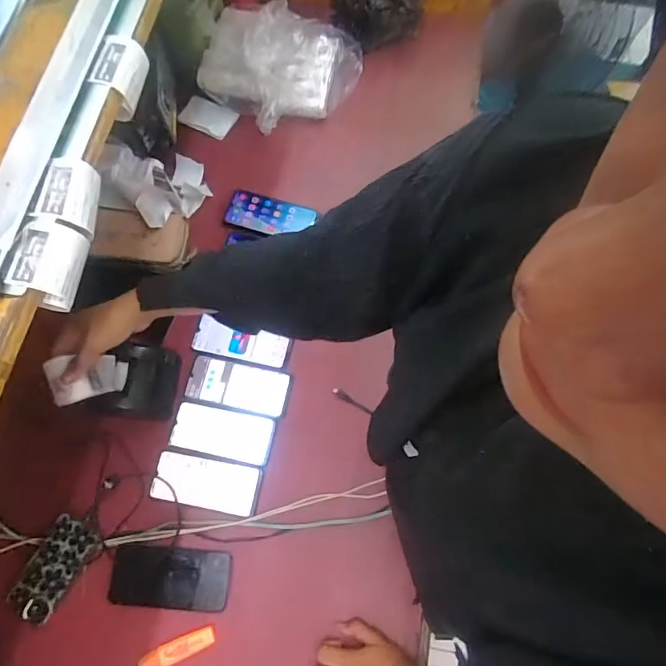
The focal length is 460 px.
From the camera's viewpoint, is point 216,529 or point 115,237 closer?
point 216,529

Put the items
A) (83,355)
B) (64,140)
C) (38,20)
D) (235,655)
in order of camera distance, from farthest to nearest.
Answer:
(235,655) > (83,355) > (38,20) > (64,140)

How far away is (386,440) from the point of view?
47.1cm

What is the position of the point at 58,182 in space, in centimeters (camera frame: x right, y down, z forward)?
(-22.6, -12.4, 37.6)

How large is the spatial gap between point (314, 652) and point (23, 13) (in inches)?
32.28

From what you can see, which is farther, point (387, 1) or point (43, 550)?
point (387, 1)

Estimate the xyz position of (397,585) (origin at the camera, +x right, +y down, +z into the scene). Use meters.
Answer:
(0.091, 0.354, 0.642)

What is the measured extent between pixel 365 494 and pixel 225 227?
54.0 cm

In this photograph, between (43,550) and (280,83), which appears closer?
(43,550)

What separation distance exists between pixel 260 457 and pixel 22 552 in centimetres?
37.1

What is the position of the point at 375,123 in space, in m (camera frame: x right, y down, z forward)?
(0.090, -0.446, 0.975)

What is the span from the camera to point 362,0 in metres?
0.861

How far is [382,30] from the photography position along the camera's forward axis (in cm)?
90.9

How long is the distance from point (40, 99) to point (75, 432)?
492mm

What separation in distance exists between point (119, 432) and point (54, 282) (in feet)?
1.374

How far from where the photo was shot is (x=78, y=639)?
2.096ft

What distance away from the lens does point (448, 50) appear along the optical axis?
39.49 inches

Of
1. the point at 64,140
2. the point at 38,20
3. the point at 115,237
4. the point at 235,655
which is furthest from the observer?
the point at 115,237

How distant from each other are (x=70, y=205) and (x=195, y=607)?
57.3 centimetres

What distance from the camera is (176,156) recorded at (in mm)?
874

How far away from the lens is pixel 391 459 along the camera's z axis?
1.601ft

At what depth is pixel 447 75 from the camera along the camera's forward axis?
40.03 inches

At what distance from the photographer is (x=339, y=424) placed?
72.5 centimetres
